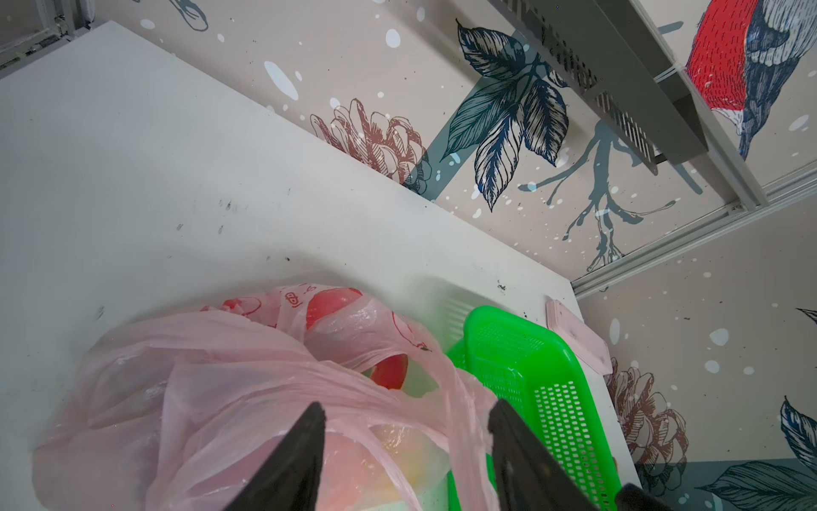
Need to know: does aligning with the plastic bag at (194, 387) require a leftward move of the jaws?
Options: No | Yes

Yes

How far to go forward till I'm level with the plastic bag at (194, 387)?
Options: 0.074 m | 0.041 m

0.074 m

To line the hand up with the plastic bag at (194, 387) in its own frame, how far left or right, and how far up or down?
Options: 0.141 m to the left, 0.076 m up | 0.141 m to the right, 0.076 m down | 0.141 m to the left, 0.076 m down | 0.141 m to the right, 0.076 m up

0.141 m to the left, 0.076 m down

